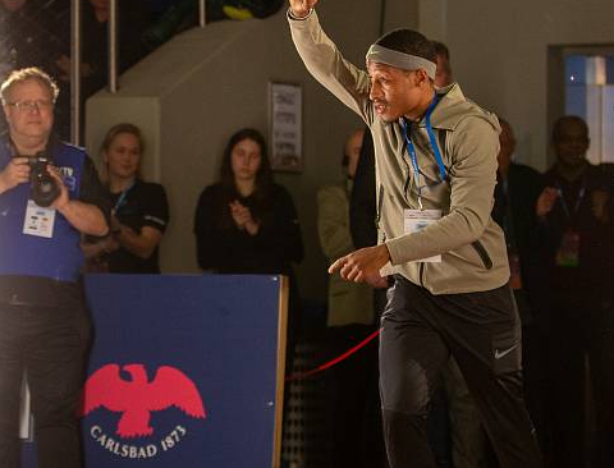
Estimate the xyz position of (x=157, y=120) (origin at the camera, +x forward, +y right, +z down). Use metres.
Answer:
(10.37, -0.84, -0.64)

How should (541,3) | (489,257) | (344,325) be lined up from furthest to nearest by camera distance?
1. (541,3)
2. (344,325)
3. (489,257)

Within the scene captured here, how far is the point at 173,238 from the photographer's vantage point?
10.6 meters

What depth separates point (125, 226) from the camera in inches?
383

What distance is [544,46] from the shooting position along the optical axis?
37.6 ft

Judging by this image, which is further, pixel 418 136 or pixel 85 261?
pixel 85 261

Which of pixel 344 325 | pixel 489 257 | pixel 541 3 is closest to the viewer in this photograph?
pixel 489 257

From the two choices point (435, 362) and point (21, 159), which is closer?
point (435, 362)

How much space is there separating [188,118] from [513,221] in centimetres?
223

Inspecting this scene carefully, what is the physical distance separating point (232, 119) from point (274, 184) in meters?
1.15

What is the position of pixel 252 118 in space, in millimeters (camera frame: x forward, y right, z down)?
(11074, -327, -697)

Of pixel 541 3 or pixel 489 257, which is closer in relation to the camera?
pixel 489 257

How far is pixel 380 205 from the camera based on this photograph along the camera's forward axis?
258 inches

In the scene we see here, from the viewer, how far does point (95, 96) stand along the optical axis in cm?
1058

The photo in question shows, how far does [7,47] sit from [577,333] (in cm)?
371

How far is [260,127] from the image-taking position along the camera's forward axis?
1113cm

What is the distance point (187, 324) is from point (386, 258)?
283 cm

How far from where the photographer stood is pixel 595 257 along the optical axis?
10.1 metres

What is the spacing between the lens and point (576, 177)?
33.4ft

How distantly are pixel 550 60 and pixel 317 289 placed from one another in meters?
2.06

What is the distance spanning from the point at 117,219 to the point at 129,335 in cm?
123

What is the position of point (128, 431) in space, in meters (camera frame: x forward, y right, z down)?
(8.62, -0.84, 0.93)

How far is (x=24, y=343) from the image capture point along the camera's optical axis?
854cm
